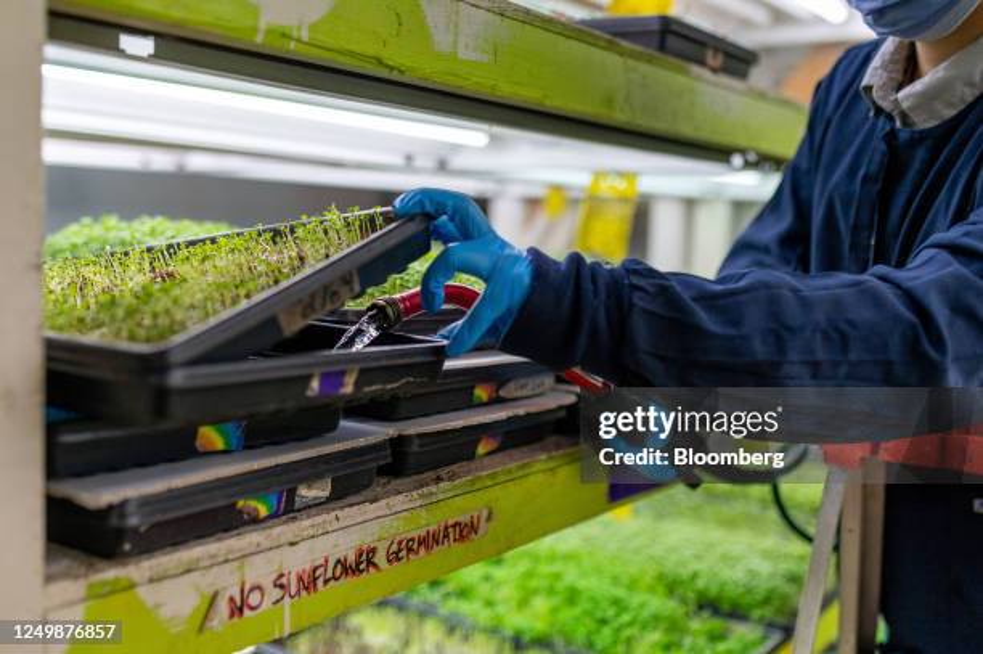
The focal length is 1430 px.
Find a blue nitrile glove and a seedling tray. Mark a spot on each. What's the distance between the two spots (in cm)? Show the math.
Blue nitrile glove: pixel (469, 261), depth ~ 154.0 cm
Seedling tray: pixel (254, 380), depth ~ 139.0 cm
Gap in the image plane ~ 24.0 cm
Depth gap = 154.0 - 139.0 = 15.0 cm
Total distance = sqrt(gap in the image plane**2 + depth gap**2) = sqrt(24.0**2 + 15.0**2) = 28.3 cm
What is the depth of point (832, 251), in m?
2.19
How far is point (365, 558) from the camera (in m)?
1.70
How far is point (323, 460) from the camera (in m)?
1.65
